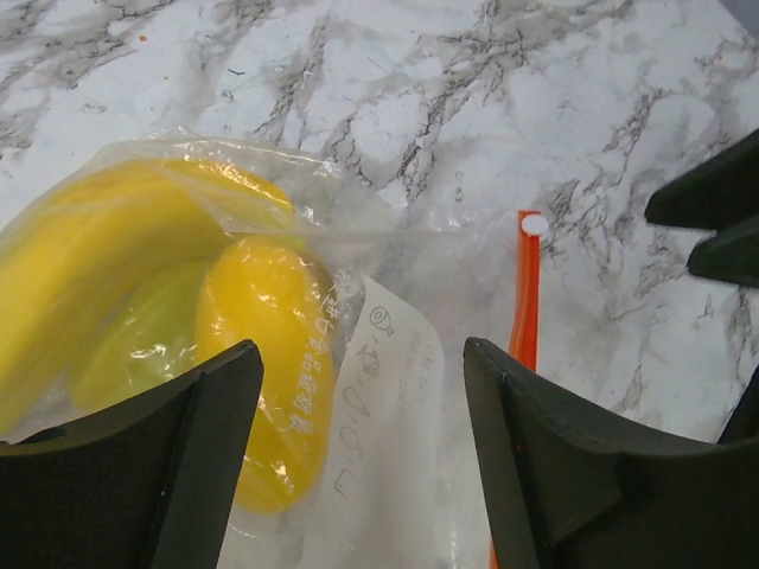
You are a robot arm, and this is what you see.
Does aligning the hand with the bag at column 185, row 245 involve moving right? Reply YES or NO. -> NO
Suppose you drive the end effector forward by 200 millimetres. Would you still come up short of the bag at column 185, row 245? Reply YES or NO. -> NO
